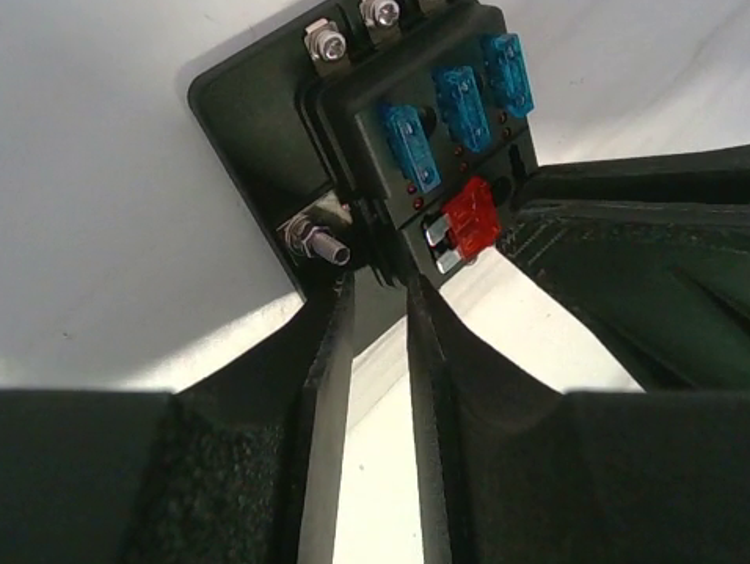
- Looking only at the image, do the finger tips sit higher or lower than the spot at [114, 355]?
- Higher.
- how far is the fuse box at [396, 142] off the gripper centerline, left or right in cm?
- 1.0 cm right.
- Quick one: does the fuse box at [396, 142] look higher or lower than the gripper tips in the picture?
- Higher.
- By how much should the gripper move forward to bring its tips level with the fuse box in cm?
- 0.7 cm.
